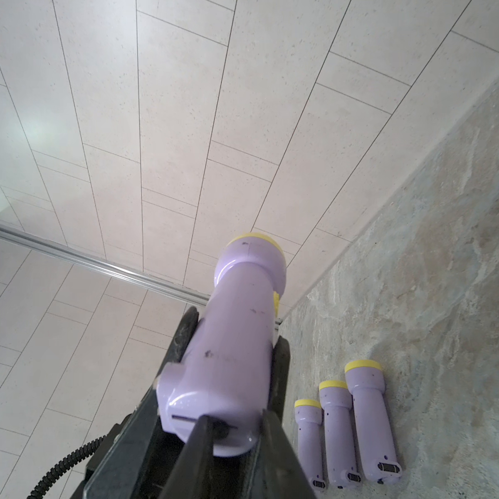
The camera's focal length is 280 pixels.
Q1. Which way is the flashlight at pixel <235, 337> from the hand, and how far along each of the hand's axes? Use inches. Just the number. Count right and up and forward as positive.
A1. (+0.0, +0.4, +1.1)

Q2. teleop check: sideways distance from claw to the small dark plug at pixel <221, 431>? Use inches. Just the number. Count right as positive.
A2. -0.2

